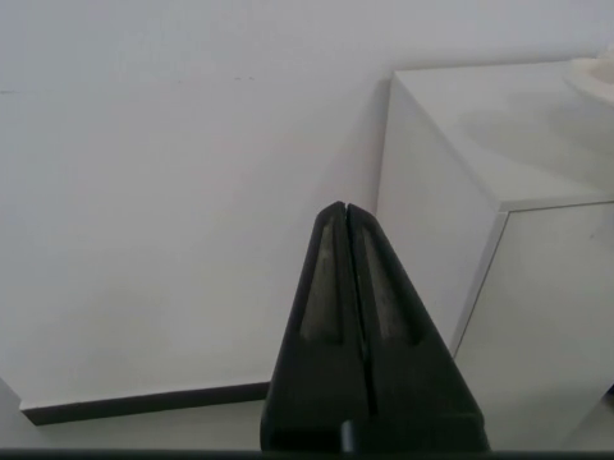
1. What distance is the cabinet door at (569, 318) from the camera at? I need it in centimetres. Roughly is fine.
Estimated at 42 cm.
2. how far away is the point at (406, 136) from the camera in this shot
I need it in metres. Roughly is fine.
Roughly 0.47 m.
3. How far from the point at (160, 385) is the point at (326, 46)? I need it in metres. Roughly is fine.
Around 0.74 m, point to point.
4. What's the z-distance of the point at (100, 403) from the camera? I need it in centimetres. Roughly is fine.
About 87 cm from the camera.
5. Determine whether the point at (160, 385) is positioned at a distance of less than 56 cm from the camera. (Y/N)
N
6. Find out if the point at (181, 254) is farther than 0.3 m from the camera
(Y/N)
Y
